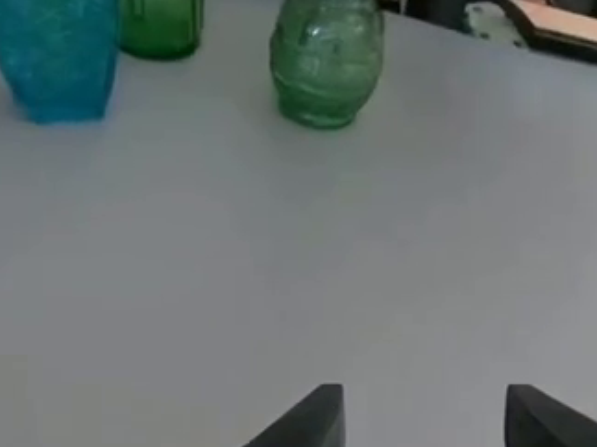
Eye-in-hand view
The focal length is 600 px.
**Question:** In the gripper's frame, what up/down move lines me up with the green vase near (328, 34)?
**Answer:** 0.084 meters up

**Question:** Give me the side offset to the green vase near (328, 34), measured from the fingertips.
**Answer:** 0.037 meters to the left

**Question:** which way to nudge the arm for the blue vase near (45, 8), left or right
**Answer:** left

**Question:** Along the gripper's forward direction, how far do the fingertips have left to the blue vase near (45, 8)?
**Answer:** about 0.236 meters

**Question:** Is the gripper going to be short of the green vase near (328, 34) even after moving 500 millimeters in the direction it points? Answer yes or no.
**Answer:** no

